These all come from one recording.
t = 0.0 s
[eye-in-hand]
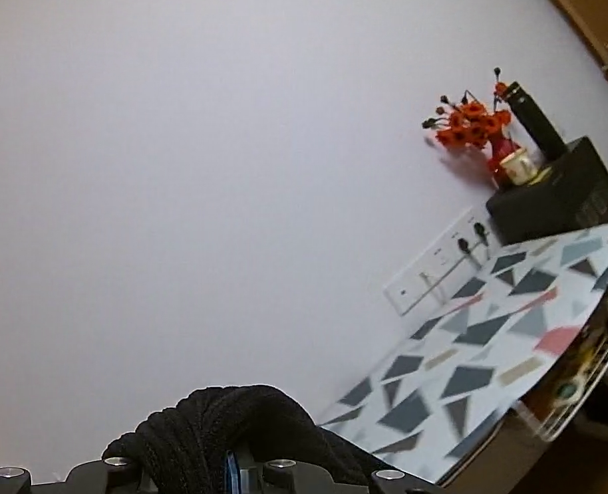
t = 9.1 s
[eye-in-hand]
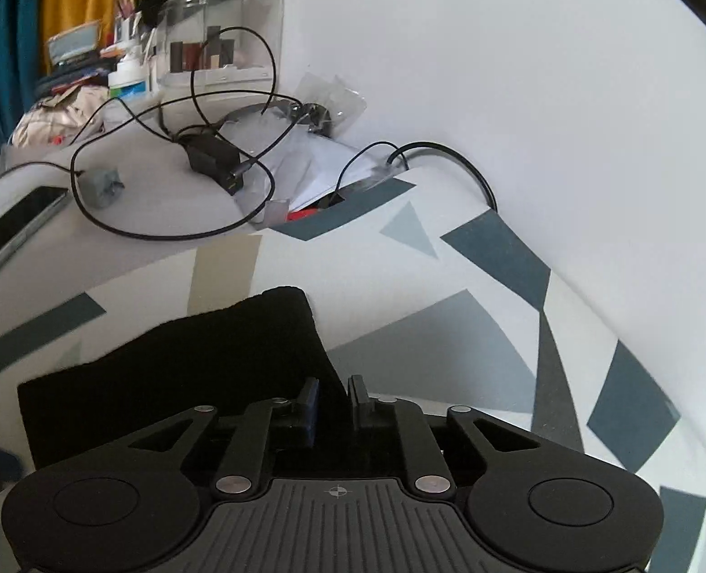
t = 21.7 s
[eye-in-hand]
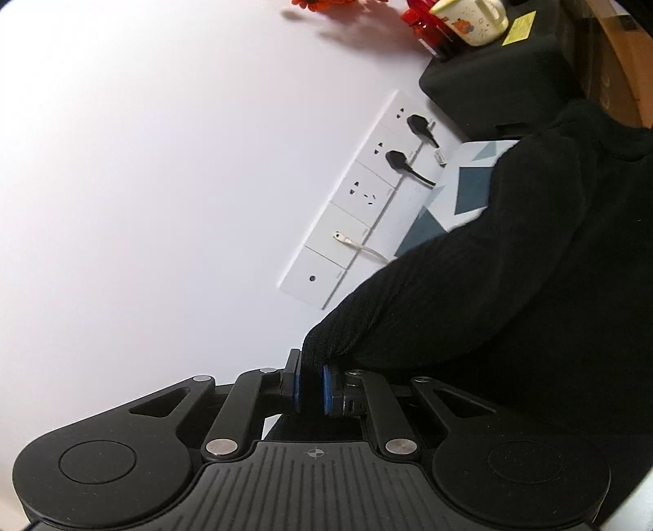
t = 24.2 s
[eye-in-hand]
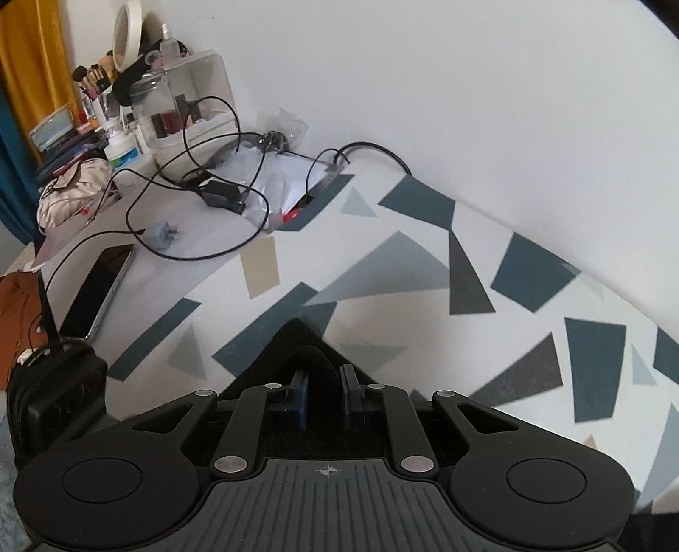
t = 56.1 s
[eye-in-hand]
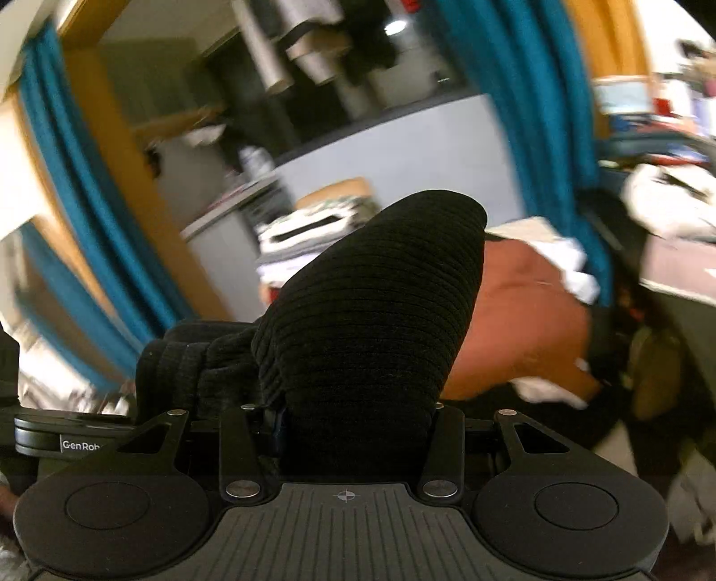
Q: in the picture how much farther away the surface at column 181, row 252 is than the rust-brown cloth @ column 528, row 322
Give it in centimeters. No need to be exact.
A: 104
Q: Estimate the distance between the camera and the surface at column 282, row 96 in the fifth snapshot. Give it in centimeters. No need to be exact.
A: 236
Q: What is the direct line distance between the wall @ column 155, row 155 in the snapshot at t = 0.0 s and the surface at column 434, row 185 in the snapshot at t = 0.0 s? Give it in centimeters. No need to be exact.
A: 83
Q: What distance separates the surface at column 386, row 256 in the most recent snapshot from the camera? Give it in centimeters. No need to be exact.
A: 9
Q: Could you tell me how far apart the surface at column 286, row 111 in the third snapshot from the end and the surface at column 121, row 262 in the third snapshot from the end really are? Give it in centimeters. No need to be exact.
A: 37
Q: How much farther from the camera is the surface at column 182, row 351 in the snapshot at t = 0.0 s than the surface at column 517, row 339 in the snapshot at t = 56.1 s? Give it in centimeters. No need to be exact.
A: 66
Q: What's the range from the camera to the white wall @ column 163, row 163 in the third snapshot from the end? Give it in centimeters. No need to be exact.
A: 41
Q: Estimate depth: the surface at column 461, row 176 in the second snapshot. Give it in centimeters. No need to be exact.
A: 34
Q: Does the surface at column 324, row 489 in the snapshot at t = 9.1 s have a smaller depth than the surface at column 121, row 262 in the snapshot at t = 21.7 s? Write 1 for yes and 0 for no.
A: 1
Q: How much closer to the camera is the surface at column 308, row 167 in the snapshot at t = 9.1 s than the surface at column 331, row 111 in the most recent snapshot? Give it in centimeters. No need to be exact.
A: 197
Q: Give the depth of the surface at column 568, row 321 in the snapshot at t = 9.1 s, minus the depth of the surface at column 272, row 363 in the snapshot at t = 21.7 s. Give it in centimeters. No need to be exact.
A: -30
